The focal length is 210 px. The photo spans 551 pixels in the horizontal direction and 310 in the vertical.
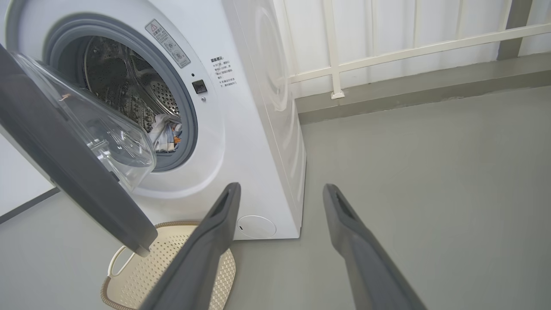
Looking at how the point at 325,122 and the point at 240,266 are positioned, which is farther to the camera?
the point at 325,122

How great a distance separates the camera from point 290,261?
505 millimetres

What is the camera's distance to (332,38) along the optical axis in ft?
3.09

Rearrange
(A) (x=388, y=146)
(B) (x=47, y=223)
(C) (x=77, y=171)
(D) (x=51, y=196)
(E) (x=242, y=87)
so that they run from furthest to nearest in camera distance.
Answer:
(D) (x=51, y=196), (B) (x=47, y=223), (A) (x=388, y=146), (E) (x=242, y=87), (C) (x=77, y=171)

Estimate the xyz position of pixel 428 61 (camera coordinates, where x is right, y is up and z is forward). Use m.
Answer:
(0.769, 0.456, 1.024)

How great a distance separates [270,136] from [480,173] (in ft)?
1.96

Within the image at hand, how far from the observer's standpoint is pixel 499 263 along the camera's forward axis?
1.208ft

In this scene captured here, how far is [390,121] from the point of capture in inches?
35.62

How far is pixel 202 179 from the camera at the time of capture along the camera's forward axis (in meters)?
0.48

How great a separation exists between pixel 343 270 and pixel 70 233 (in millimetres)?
1138

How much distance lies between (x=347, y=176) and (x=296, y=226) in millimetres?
293

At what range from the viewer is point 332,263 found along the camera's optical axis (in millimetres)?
471

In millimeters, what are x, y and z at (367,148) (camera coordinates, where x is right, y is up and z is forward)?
(353, 15, 793)

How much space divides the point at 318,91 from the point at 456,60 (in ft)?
2.27

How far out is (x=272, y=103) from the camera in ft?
1.44

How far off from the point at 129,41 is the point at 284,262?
0.55m

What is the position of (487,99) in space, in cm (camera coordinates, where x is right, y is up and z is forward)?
(89.0, 22.3, 83.4)

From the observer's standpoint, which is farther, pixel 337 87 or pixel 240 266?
pixel 337 87

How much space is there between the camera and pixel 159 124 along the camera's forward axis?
1.774ft

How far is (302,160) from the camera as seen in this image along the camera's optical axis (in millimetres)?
720

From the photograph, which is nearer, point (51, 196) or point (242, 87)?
point (242, 87)

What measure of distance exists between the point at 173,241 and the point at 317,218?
415 mm

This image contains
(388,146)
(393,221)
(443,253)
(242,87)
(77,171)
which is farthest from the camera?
(388,146)
